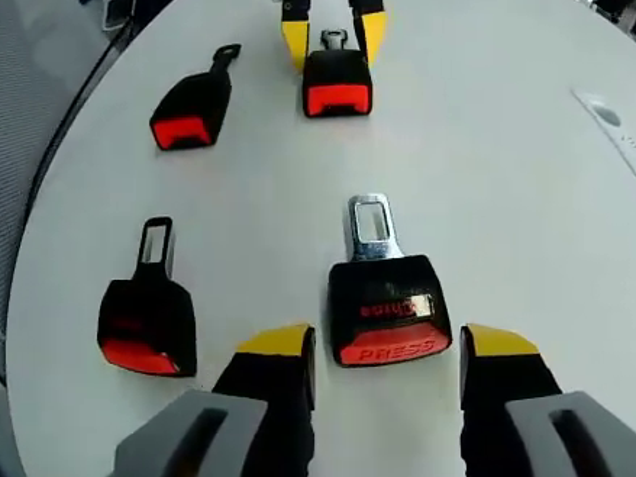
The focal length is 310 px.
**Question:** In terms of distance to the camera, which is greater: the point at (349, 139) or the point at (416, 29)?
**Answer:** the point at (416, 29)

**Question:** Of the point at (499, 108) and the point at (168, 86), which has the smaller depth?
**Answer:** the point at (499, 108)

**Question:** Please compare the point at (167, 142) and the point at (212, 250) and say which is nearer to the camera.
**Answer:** the point at (212, 250)

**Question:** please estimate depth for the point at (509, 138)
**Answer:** 0.196 metres

